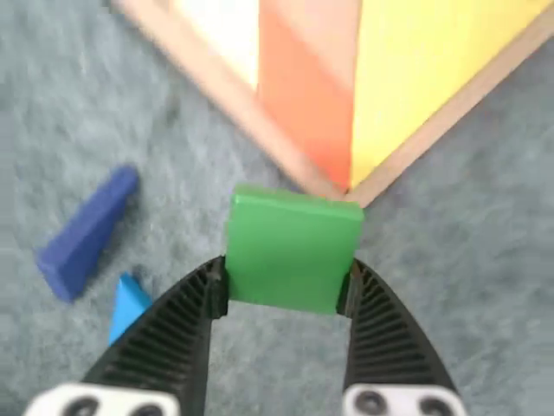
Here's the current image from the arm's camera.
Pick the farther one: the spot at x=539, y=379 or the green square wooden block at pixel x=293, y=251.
the spot at x=539, y=379
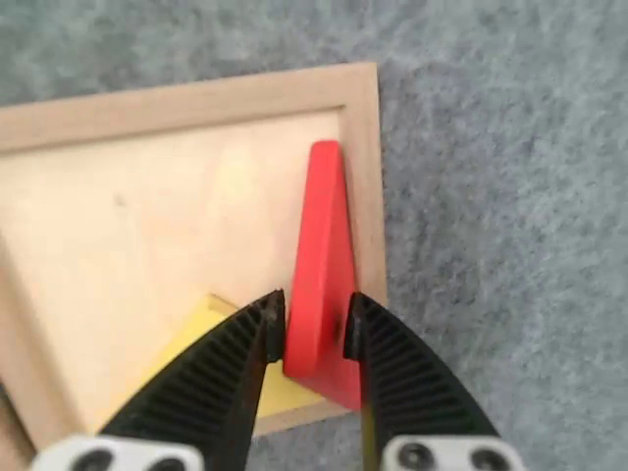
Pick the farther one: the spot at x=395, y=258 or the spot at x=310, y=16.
the spot at x=395, y=258
